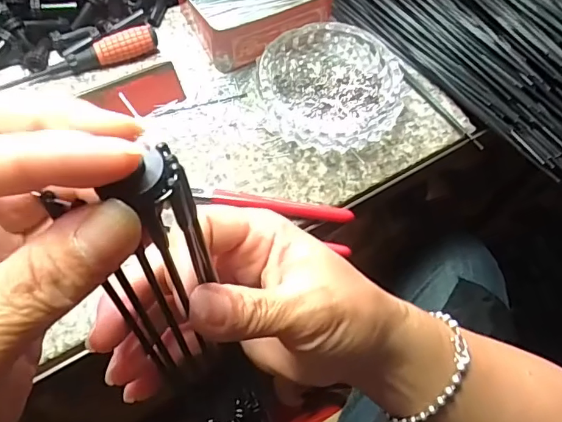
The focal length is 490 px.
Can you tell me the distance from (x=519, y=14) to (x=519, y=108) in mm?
88

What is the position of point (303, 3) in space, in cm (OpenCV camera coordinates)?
(2.0, -18.3, 43.1)

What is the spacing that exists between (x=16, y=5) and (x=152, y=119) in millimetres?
163

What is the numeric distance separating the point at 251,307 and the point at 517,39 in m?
0.379

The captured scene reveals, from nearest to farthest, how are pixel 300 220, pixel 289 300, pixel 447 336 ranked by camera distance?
pixel 289 300 < pixel 447 336 < pixel 300 220

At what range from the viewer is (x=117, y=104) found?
0.399 meters

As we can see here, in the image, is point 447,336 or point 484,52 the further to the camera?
point 484,52

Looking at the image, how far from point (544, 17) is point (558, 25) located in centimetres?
1.4

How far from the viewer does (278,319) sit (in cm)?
17.9

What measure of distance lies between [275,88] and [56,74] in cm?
19.2

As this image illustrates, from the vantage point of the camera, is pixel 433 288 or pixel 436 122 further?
pixel 433 288

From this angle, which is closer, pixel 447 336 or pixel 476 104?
pixel 447 336

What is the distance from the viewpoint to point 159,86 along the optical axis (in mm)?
412

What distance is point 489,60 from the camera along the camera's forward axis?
431mm

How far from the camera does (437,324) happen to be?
24.8 centimetres

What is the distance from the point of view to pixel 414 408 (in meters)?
0.250

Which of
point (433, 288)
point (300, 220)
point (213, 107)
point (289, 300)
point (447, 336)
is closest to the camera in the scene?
point (289, 300)

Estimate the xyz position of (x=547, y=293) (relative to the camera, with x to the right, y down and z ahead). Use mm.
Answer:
(646, 199, 1177)

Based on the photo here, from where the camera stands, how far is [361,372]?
236 millimetres

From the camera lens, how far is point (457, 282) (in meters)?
0.515

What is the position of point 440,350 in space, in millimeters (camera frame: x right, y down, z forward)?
(79, 69, 240)

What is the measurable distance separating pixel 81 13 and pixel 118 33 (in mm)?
48

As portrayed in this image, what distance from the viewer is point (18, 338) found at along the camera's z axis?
0.112 m
